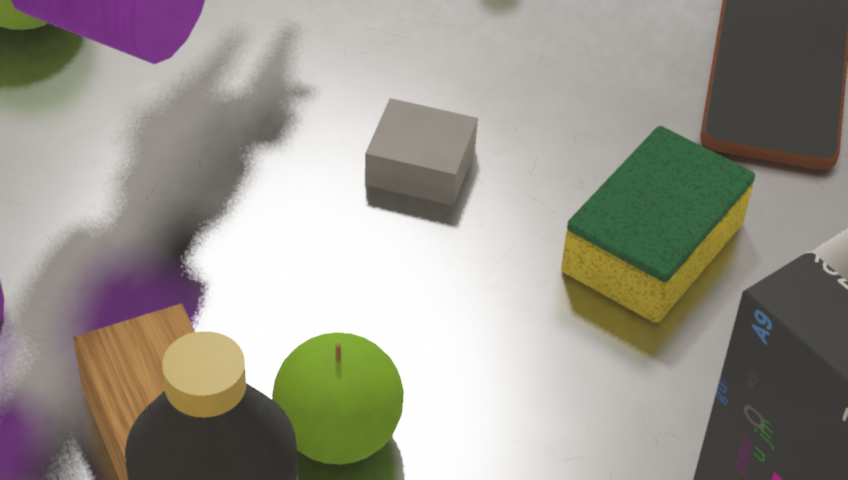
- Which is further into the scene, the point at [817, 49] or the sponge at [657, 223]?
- the point at [817, 49]
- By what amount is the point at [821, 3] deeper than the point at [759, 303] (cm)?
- 38.6 cm
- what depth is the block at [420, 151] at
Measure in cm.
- 93.3 cm
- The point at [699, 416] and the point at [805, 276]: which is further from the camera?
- the point at [699, 416]
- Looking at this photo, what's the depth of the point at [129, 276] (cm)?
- 89.8 cm
